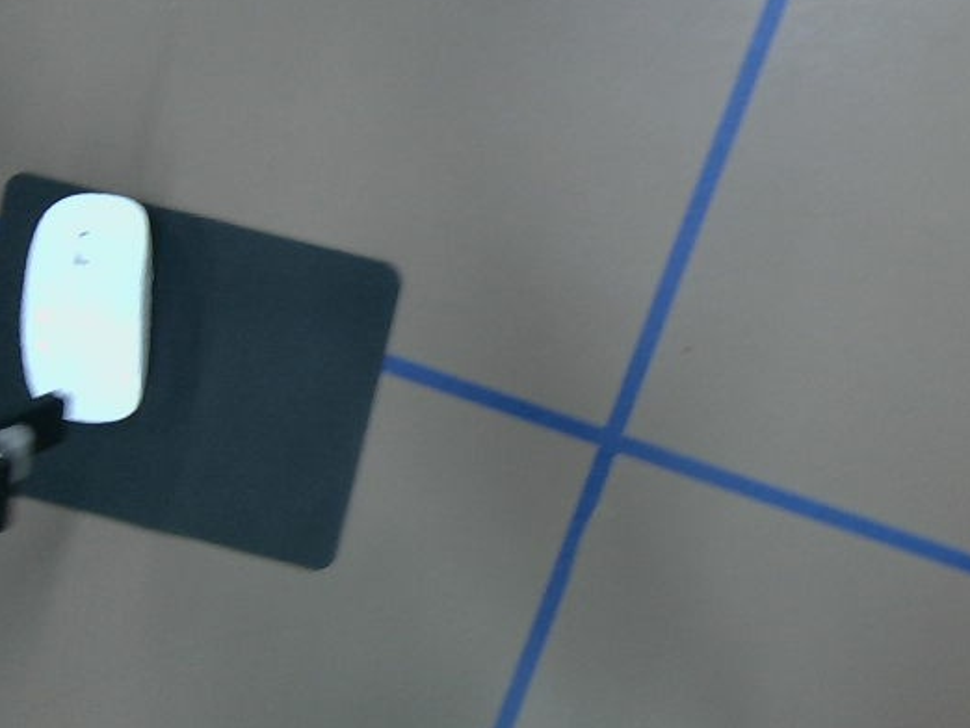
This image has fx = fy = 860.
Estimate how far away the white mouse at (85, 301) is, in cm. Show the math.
True span ~ 10.9 cm
Opposite edges: (80, 422), (90, 194)
Apparent span = sqrt((90 - 80)**2 + (422 - 194)**2) = 228 px
Depth = focal length * true span / apparent span = 860 * 10.9 / 228 = 41.1 cm
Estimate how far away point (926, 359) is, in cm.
42.8
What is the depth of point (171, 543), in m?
0.425
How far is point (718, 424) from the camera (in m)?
0.427
